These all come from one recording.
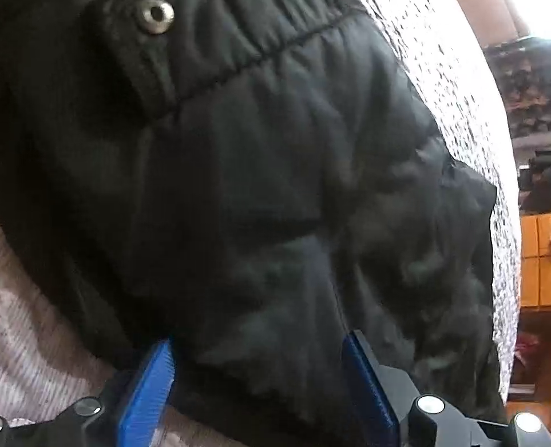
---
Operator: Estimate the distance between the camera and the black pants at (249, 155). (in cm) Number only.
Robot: 11.0
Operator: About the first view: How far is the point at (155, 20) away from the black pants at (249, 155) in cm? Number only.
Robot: 5.1
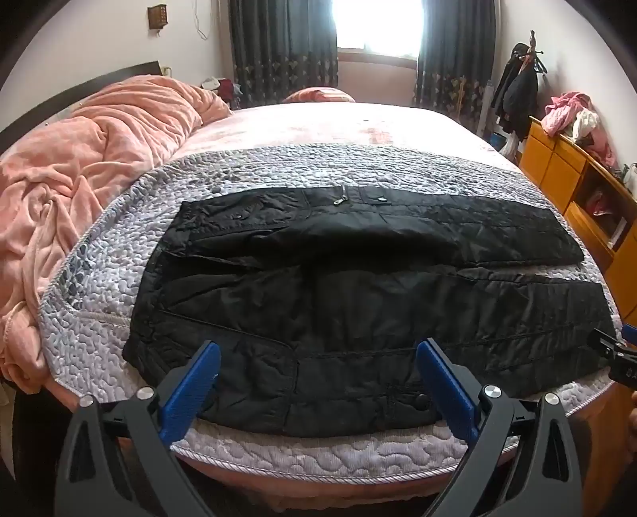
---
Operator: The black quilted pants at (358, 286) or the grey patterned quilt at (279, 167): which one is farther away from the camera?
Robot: grey patterned quilt
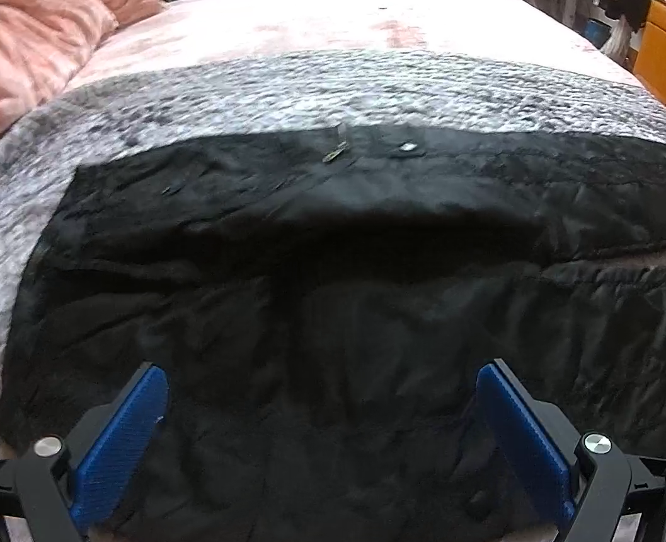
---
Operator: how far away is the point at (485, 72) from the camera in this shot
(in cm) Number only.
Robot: 56.3
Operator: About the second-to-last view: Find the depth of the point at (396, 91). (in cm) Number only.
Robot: 232.6
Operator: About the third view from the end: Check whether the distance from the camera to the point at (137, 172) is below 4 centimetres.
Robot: nope
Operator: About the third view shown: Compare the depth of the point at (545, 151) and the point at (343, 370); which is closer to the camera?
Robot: point at (343, 370)
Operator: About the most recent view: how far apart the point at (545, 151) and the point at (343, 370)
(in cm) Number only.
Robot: 33.9
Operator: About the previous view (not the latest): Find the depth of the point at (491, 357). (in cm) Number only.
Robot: 23.7
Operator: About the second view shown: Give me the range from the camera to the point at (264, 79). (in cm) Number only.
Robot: 220.7
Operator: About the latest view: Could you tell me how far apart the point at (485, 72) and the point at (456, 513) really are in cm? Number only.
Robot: 63.6
